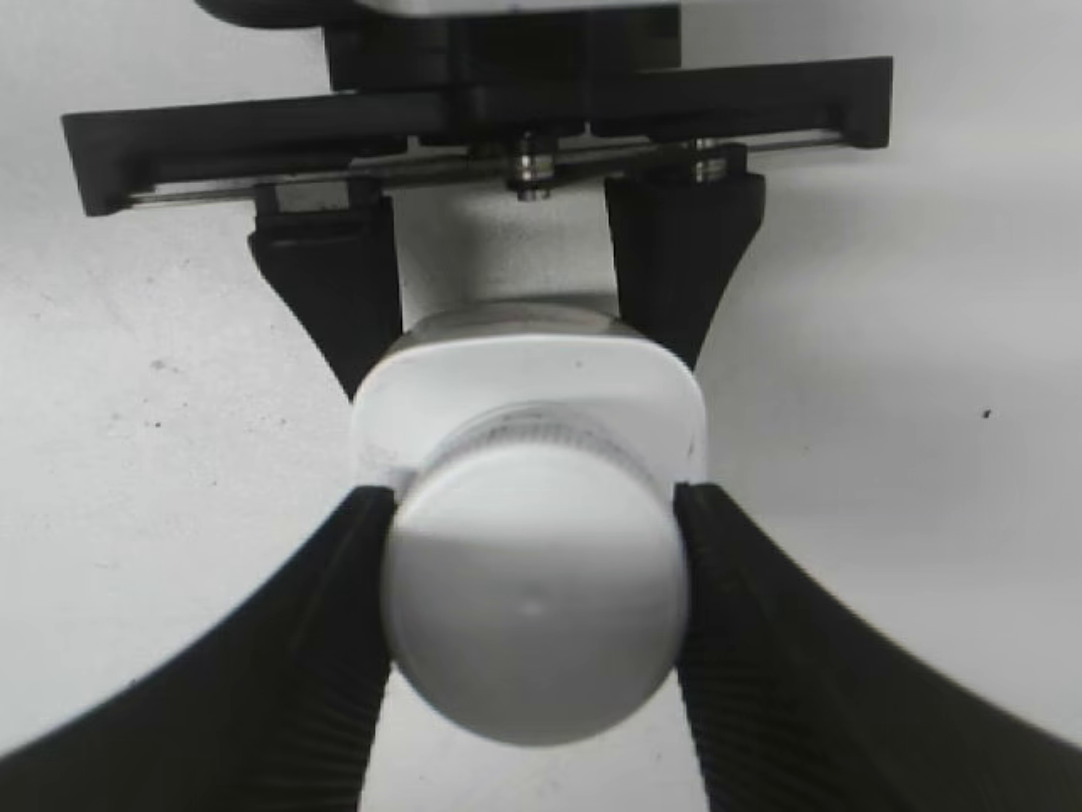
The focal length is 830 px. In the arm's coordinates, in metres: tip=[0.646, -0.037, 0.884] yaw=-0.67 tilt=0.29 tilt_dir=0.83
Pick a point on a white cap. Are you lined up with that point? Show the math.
White cap: pixel (533, 608)
Where the gripper would land: (536, 548)
Error right in the image ≈ -0.001 m
Error up in the image ≈ 0.002 m
Image right, in the arm's axes = (cos(yaw), sin(yaw)) = (cos(-0.67), sin(-0.67)) = (0.784, -0.621)
Image up, in the arm's axes = (-sin(yaw), cos(yaw)) = (0.621, 0.784)
Move = error right · image right + error up · image up = -0.001 · (0.784, -0.621) + 0.002 · (0.621, 0.784) = (0.000, 0.002) m
Target = tip + move = (0.646, -0.037) + (0.000, 0.002) = (0.646, -0.035) m
Distance to move = √(0.000² + 0.002²) = 0.002 m
Lined up (within 0.02 m)? 0.002 < 0.02, so yes
